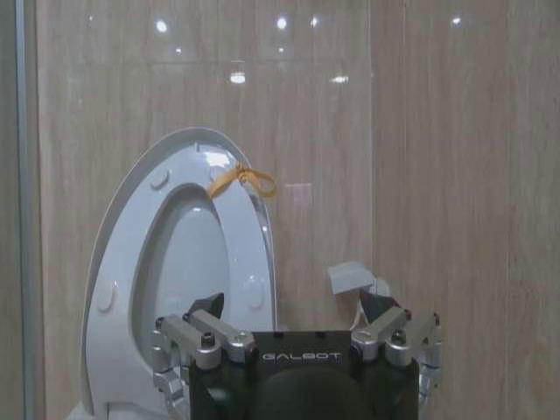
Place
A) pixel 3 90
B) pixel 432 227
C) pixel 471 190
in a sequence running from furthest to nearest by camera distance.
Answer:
1. pixel 3 90
2. pixel 432 227
3. pixel 471 190

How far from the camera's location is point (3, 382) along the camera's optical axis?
2.771 feet

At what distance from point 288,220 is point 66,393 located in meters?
0.804

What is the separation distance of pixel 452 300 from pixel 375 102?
535 mm

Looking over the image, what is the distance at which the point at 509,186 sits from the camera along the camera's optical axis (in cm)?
34.8

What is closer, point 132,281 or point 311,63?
point 132,281

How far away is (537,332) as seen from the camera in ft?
1.011

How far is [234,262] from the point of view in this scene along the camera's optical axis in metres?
0.574

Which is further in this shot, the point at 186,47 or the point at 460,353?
the point at 186,47

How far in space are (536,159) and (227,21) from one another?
0.860m

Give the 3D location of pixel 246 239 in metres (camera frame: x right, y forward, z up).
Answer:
(-0.075, 0.585, -0.041)

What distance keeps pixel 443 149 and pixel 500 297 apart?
21.3 centimetres

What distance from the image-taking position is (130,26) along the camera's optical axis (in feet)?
2.969

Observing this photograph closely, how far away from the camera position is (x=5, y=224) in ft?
2.745

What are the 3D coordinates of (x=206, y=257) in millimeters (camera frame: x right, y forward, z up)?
(-173, 637, -76)

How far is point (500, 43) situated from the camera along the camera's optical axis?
0.365 metres

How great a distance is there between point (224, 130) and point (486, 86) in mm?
703

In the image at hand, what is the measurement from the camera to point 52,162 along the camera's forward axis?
35.70 inches

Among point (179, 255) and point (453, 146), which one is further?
point (179, 255)

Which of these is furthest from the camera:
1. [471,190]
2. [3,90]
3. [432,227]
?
[3,90]

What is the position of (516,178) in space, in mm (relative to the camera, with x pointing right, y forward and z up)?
(283, 338, 31)

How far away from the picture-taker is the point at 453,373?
18.24 inches

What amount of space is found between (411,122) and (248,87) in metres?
0.513
